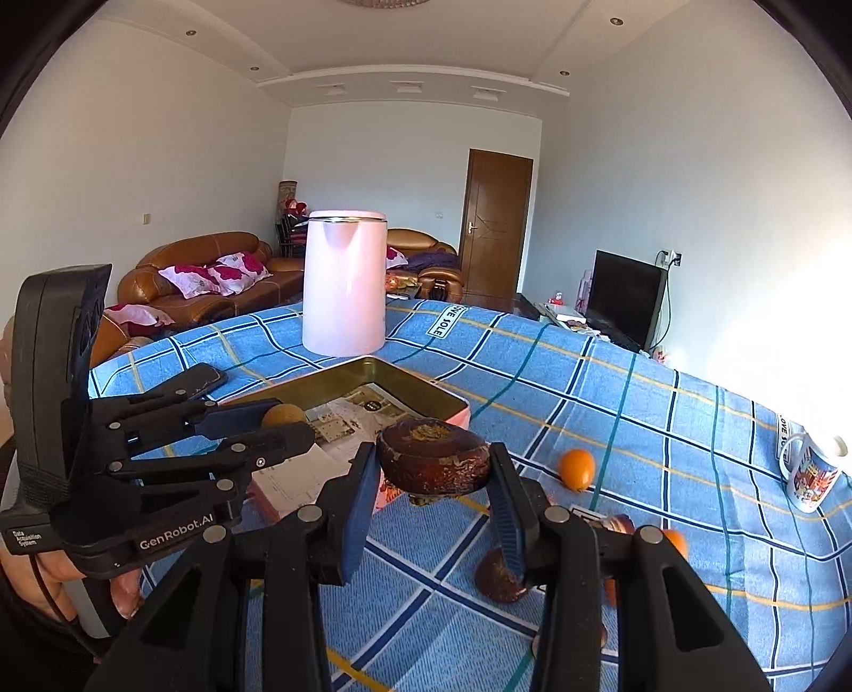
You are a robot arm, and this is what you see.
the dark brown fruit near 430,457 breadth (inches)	1.4
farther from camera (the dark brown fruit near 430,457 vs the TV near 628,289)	TV
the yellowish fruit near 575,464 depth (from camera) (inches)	10.3
